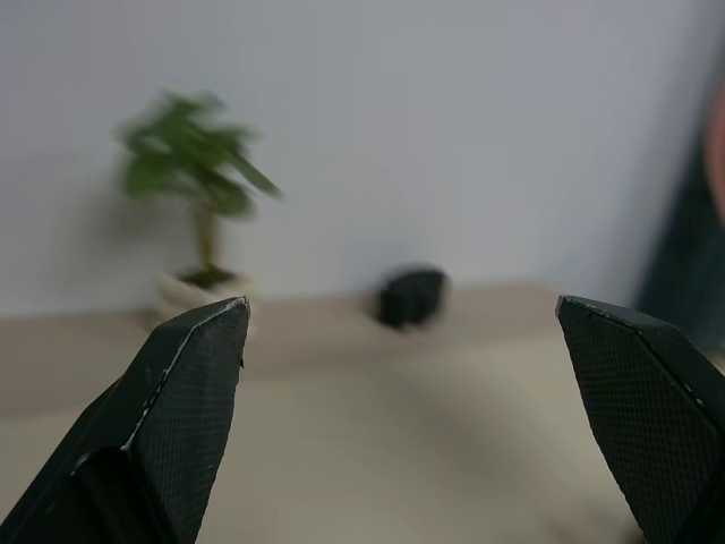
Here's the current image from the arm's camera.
In the real scene, the spot at pixel (227, 176) and the spot at pixel (211, 194) are separated by three centimetres, point to point.
In the real scene, the spot at pixel (680, 438) and the spot at pixel (579, 376) are separated by three centimetres, point to point.
In the real scene, the spot at pixel (673, 387) and the spot at pixel (594, 343) are separated by two centimetres, point to point.
The range from the camera to the spot at pixel (227, 176) is forty-nine centimetres.
